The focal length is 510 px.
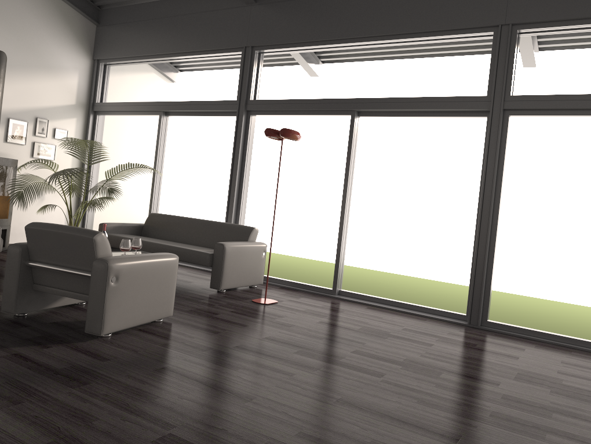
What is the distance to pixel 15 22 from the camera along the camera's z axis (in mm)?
7334

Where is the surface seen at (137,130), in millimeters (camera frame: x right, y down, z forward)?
(-2920, -1683, 9439)

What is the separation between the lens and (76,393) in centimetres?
256

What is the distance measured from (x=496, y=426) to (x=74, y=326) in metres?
2.84

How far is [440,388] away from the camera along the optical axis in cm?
323

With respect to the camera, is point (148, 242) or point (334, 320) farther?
point (148, 242)

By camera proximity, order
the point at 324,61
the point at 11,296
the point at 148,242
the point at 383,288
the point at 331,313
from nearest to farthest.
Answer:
1. the point at 11,296
2. the point at 331,313
3. the point at 148,242
4. the point at 383,288
5. the point at 324,61

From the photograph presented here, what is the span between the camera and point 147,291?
383cm

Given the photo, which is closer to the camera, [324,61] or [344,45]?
[344,45]

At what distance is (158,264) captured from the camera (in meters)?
3.92

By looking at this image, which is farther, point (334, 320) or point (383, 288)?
point (383, 288)

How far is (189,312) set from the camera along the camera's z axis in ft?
14.9

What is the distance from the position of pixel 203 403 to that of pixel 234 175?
4.55 meters

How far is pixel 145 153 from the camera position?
9667mm

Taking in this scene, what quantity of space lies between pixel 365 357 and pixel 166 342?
1.41m

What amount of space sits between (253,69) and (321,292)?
306 centimetres

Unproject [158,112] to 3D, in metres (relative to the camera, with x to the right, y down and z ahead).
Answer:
(-2.08, -1.66, 7.74)

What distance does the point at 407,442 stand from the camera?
95.4 inches

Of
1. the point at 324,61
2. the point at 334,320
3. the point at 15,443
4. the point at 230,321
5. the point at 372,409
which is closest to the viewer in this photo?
the point at 15,443

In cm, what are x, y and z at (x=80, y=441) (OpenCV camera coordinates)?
(-86, 88, 210)

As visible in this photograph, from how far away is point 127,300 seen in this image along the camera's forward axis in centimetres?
363

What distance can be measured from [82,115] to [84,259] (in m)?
5.66

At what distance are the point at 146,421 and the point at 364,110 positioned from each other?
14.8 ft
